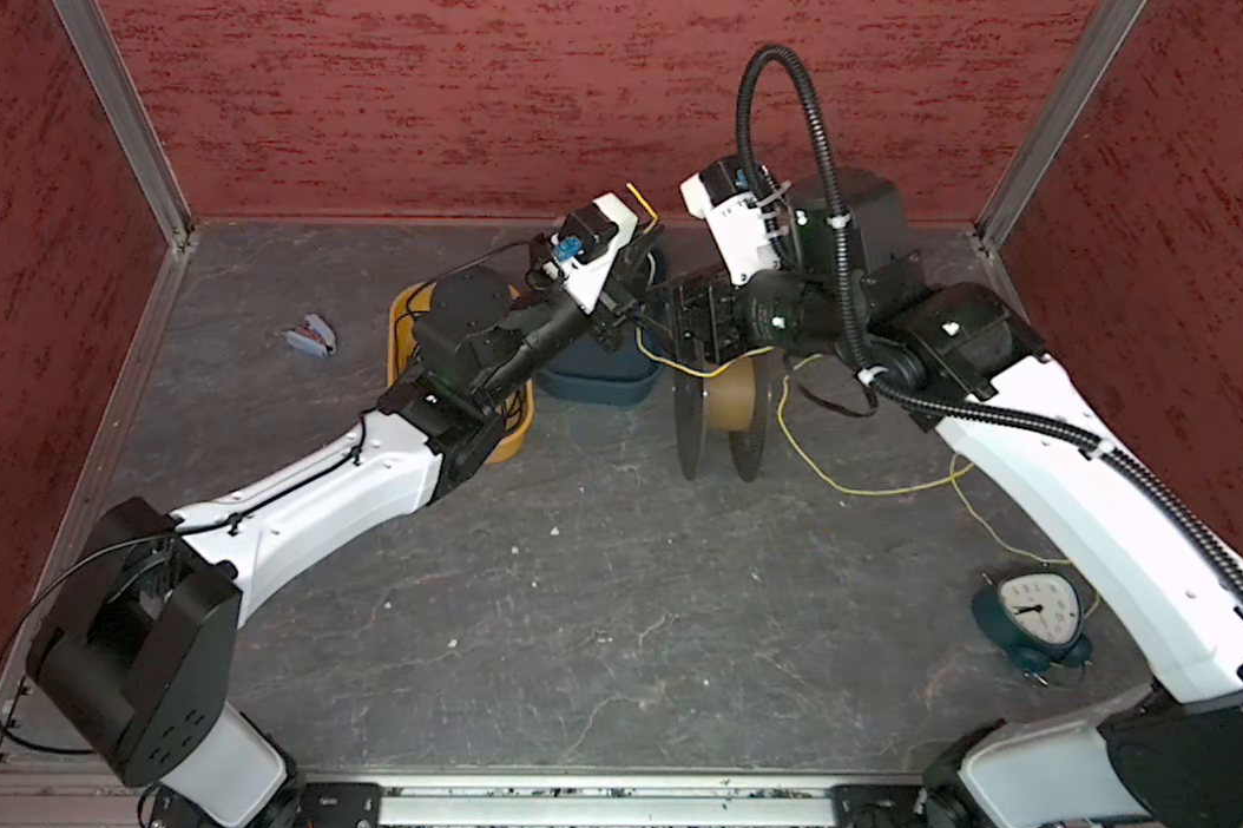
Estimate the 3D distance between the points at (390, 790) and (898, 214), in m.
0.680
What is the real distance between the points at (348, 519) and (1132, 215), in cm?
94.5
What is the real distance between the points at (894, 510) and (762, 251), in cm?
48.5
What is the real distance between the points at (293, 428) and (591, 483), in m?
0.366
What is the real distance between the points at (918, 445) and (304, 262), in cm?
83.8
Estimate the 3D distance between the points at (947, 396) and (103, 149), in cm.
103.2
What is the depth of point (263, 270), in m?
1.194
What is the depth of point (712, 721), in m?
0.820
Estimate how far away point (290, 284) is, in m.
1.183
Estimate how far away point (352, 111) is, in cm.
112.1
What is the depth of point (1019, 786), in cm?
60.6
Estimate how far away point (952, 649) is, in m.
0.868
